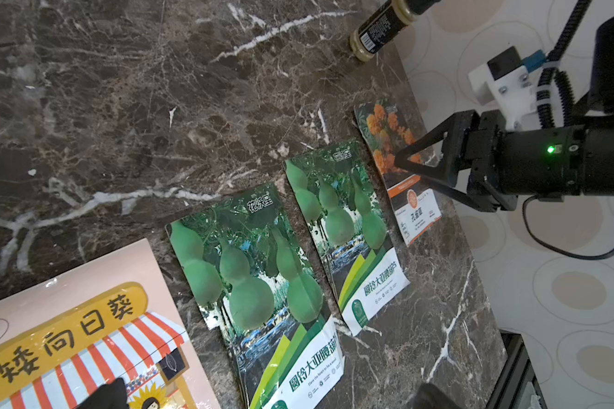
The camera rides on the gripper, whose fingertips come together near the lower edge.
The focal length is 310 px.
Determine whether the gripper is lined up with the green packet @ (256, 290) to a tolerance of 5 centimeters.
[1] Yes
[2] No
2
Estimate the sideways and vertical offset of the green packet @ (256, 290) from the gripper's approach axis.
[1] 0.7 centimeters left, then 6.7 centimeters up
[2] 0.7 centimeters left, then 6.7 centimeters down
2
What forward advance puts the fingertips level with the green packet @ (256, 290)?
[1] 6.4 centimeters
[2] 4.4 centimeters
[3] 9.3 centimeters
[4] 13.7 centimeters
4
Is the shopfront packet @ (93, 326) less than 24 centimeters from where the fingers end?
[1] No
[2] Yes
2
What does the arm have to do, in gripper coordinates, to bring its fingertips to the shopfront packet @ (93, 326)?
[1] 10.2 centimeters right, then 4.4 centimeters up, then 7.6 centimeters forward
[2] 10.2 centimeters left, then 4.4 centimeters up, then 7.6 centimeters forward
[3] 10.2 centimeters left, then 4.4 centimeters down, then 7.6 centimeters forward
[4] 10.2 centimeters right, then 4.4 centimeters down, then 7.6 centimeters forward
3
